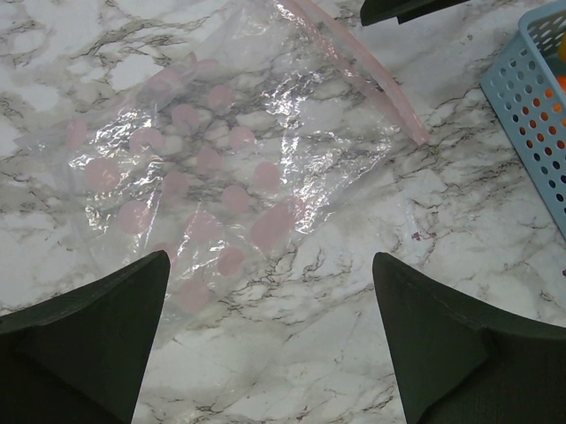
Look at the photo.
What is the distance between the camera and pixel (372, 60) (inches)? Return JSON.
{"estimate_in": 15.2}
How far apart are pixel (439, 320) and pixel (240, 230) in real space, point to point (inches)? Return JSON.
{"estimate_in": 10.7}
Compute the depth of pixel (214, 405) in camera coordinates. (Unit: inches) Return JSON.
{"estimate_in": 12.3}
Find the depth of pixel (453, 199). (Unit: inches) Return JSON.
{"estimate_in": 14.0}
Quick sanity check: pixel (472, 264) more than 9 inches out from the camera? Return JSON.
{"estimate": true}
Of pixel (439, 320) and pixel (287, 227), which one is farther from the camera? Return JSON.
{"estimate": "pixel (287, 227)"}
